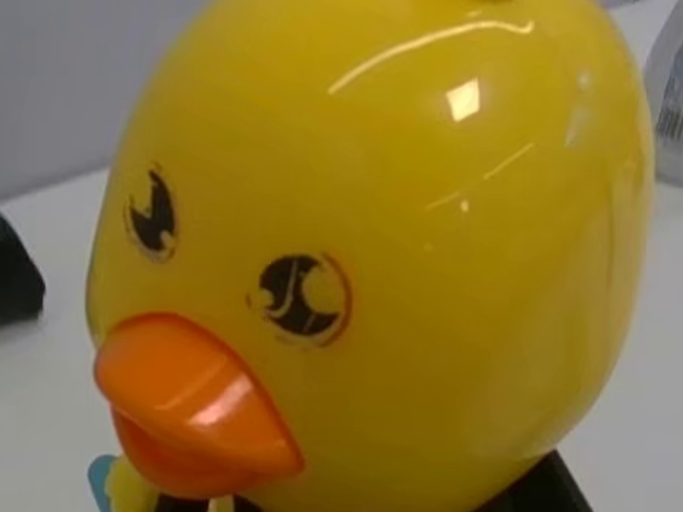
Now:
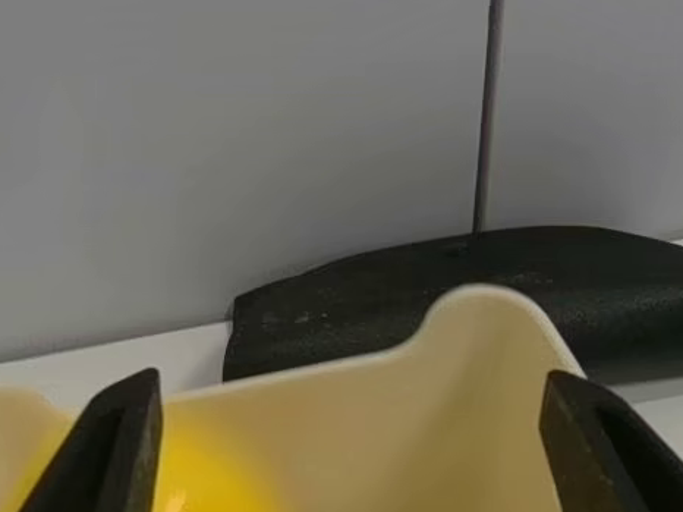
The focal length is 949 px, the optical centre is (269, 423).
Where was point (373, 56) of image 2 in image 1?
out of view
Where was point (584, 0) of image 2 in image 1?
out of view
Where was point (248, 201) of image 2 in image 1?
out of view
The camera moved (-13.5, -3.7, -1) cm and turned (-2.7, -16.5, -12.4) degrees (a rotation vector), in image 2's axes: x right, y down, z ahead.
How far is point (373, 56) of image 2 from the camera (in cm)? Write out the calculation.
In image 1: out of view, so can't triangulate
Depth ≈ 30.4 cm
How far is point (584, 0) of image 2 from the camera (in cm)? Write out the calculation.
In image 1: out of view, so can't triangulate
Depth ≈ 29.9 cm
